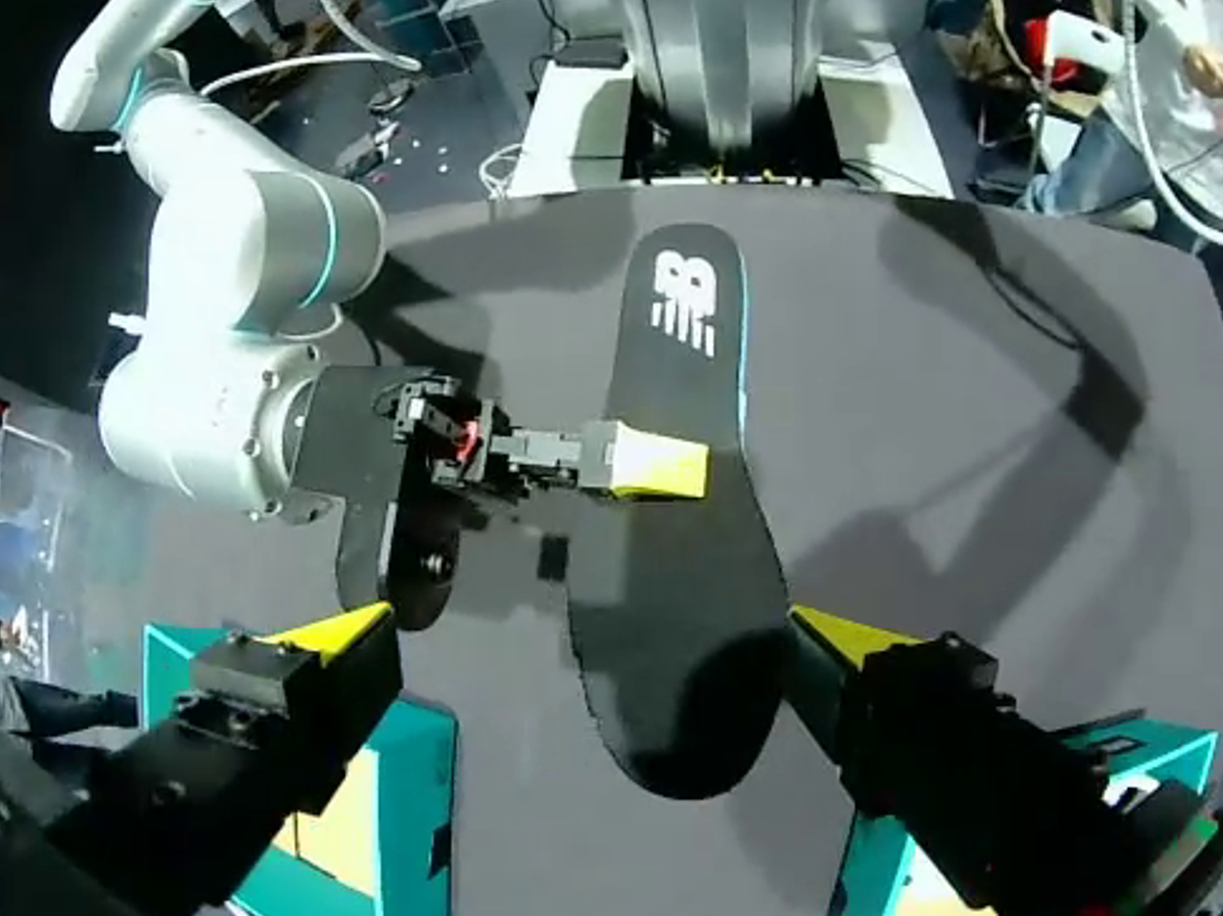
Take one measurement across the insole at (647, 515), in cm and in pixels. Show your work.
Actual size ≈ 7.2 cm
Edges: (578, 522), (757, 505)
Size in pixels = sqrt((757 - 578)^2 + (522 - 505)^2) = 180 px
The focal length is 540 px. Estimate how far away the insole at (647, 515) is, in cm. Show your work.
Depth = focal length * actual size / size in pixels = 540 * 7.2 / 180 = 21.6 cm
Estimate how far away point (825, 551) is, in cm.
44.3
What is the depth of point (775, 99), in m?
0.76
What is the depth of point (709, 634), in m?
0.19
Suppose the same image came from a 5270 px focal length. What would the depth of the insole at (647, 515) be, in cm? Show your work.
Depth = focal length * actual size / size in pixels = 5270 * 7.2 / 180 = 210.8 cm
